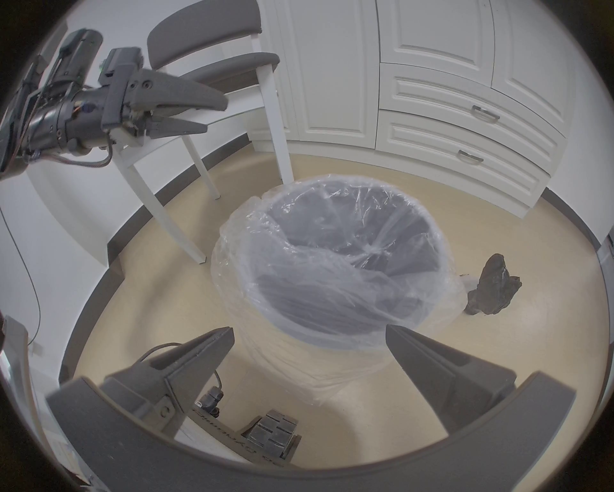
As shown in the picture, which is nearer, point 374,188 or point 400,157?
point 374,188

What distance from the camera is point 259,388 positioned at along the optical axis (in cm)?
26.5

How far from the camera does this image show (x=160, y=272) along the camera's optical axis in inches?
19.00

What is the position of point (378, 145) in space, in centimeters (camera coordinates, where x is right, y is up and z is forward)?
(31.2, 44.5, 62.5)

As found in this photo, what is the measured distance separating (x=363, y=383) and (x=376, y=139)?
832 mm

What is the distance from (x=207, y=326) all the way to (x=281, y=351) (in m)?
0.204

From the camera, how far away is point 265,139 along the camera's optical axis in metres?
0.898

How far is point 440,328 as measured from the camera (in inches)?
10.97

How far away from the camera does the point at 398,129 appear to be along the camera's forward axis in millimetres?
527

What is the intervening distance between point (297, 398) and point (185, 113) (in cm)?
55.7

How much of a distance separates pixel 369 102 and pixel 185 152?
3.466 feet

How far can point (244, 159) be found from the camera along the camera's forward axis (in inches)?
38.26

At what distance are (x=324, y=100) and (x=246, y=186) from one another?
0.531 m

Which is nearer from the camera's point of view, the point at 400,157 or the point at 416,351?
the point at 416,351

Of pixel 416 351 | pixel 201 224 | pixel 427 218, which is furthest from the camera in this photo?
pixel 201 224

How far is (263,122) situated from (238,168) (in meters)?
0.309

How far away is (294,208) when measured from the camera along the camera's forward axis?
9.52 inches

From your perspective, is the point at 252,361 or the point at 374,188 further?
the point at 252,361

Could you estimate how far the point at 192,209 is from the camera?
694 millimetres

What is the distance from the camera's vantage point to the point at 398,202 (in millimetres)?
205

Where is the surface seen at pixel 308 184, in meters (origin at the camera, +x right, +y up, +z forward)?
(0.002, 0.093, 0.240)

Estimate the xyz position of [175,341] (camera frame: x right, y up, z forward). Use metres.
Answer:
(-0.355, -0.253, 0.332)

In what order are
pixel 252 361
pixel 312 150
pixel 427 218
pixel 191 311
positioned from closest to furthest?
1. pixel 427 218
2. pixel 252 361
3. pixel 191 311
4. pixel 312 150
